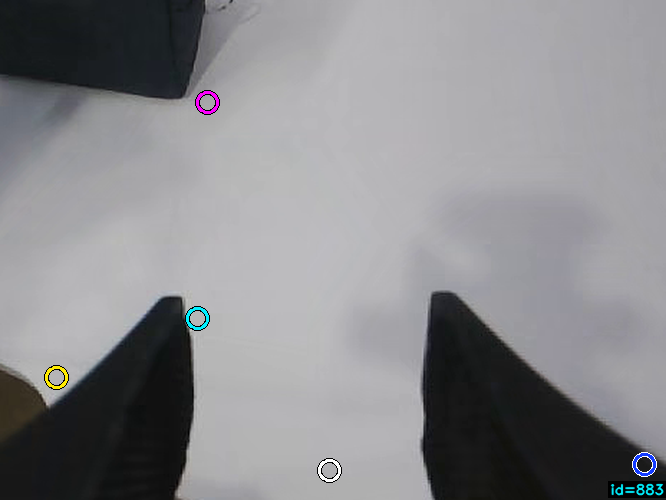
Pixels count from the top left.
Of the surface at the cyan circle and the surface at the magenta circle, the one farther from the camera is the surface at the magenta circle.
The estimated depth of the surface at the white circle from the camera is 41 cm.
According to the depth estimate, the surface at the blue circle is 7 cm from the camera.
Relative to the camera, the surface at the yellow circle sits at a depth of 42 cm.
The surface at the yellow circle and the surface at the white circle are 17 cm apart.
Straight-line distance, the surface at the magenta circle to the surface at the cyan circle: 18 cm.
